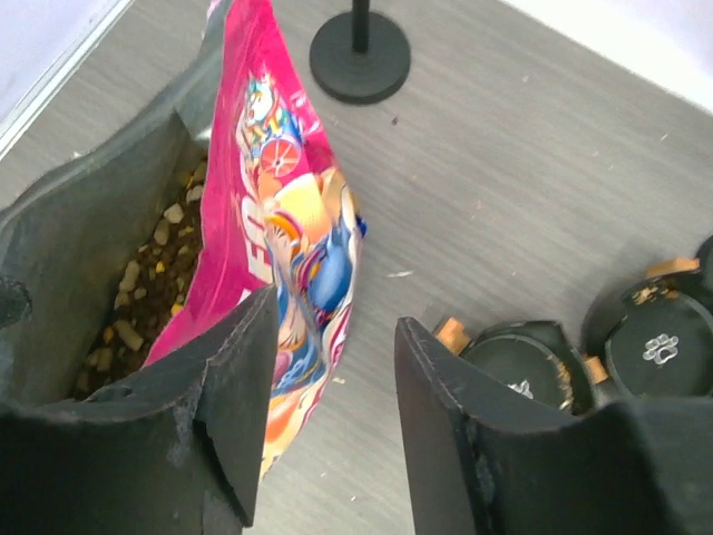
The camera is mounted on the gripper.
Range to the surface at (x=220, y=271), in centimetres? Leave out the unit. 15.9
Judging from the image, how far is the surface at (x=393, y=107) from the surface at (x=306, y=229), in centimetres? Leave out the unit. 29.7
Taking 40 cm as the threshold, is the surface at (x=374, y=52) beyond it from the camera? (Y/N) Y.
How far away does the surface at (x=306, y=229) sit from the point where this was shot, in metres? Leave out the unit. 0.272
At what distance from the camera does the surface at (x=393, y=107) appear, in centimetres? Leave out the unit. 51.9
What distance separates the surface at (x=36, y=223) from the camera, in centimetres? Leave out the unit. 20.0
